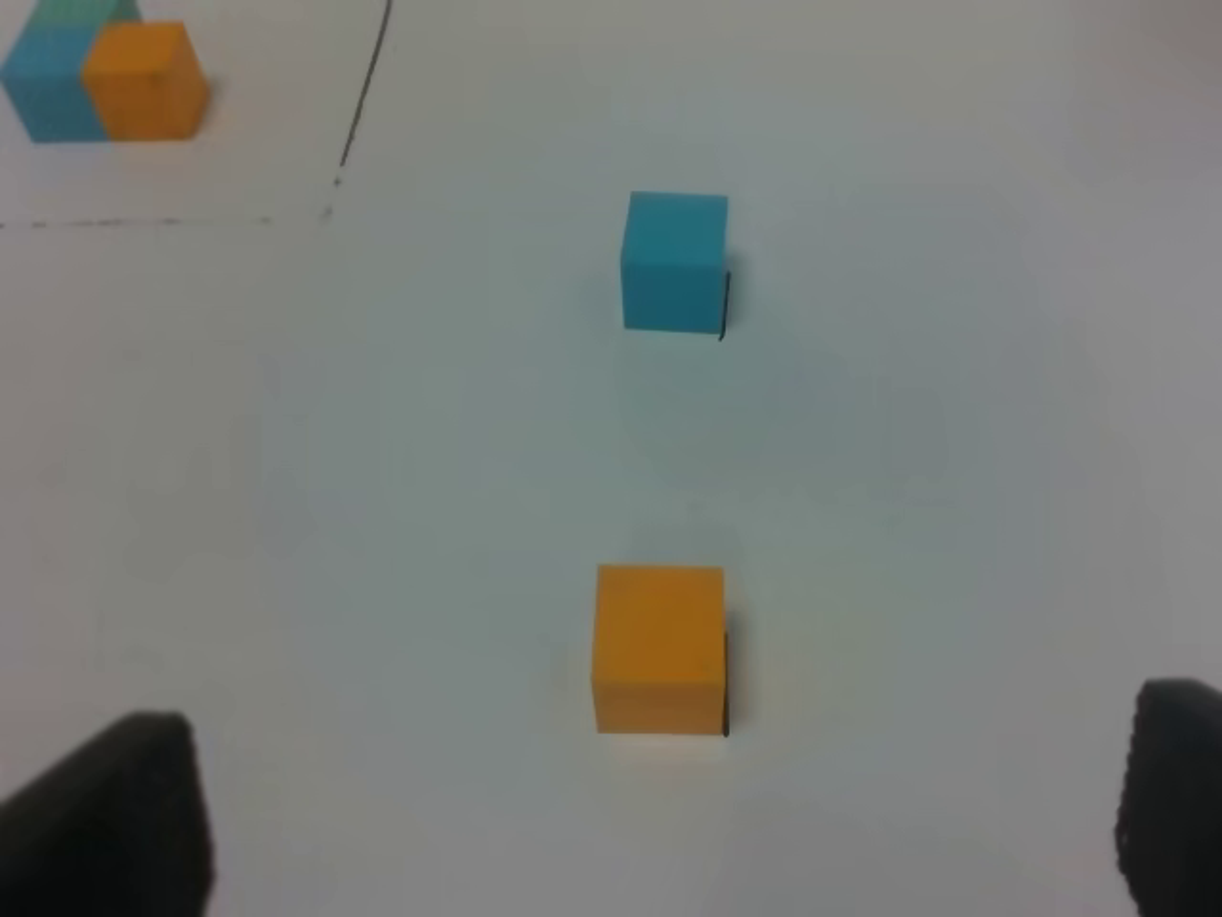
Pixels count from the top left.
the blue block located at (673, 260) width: 4.3 centimeters.
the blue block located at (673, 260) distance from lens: 46.4 centimeters.
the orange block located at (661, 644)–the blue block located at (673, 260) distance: 17.2 centimeters.
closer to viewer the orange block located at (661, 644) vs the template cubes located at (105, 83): The orange block.
